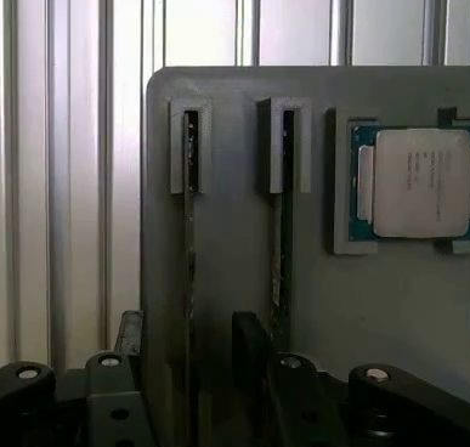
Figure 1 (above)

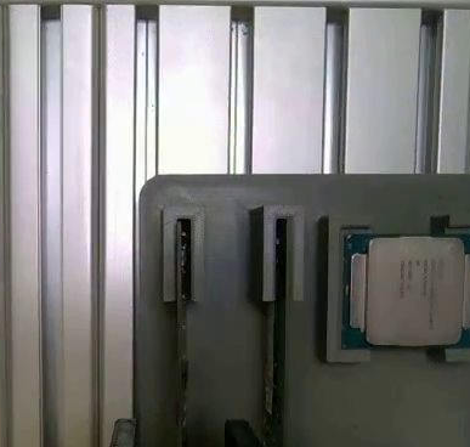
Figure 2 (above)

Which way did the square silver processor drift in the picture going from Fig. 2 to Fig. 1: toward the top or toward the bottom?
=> Toward the top
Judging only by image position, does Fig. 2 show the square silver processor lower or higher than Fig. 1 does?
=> Lower
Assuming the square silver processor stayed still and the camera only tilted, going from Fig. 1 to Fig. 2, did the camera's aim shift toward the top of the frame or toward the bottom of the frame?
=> Toward the top of the frame
